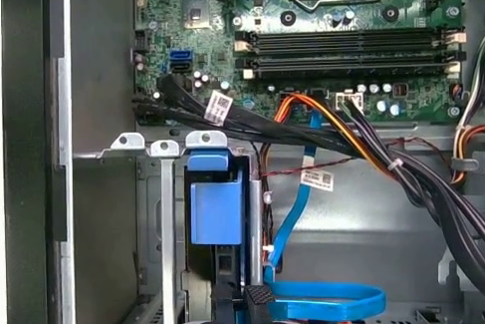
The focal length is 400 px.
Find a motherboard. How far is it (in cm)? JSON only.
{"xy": [332, 4], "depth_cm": 29.5}
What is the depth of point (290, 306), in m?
0.16
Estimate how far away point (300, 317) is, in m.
0.16
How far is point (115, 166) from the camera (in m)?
0.28
